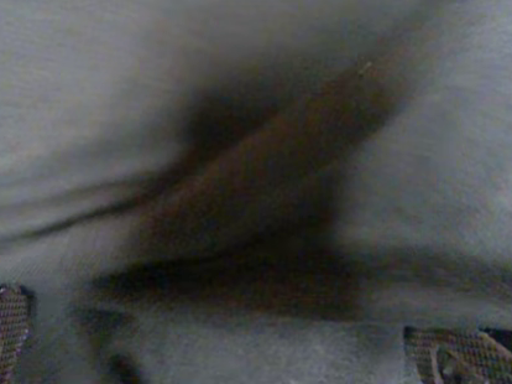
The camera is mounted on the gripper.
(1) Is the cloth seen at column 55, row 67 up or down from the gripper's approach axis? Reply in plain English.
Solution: For pointing at the cloth seen at column 55, row 67, the required vertical shift in the gripper's own frame is up.
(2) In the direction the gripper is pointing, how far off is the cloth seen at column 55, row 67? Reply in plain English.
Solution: Along the tool axis, the cloth seen at column 55, row 67 sits beyond the tool tip by 1.1 inches.
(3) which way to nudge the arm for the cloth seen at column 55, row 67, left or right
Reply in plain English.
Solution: In this image, the cloth seen at column 55, row 67 sits on the gripper's left.
